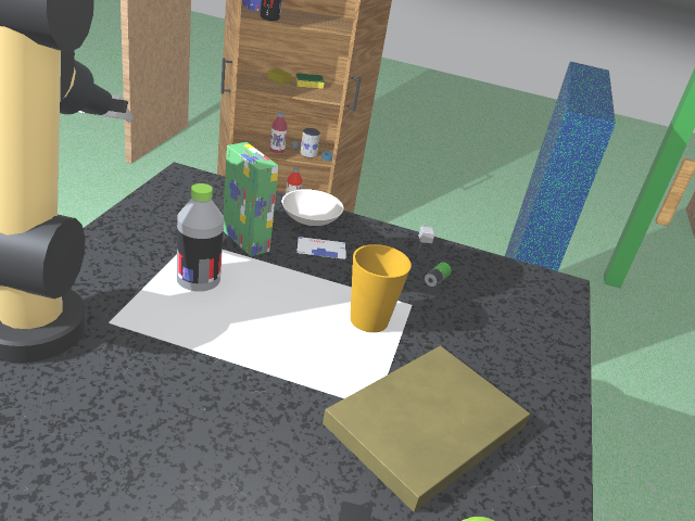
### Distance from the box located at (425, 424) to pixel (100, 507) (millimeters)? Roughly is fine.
384mm

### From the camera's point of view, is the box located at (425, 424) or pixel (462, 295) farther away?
pixel (462, 295)

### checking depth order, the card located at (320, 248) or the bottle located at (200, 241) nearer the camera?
the bottle

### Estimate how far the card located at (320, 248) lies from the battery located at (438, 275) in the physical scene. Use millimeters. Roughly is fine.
214mm

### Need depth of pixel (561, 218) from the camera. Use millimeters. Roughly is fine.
1899mm

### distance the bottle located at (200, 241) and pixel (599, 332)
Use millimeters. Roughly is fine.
2076mm

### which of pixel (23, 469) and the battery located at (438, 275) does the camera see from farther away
the battery located at (438, 275)

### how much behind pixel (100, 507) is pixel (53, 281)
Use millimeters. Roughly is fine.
114mm

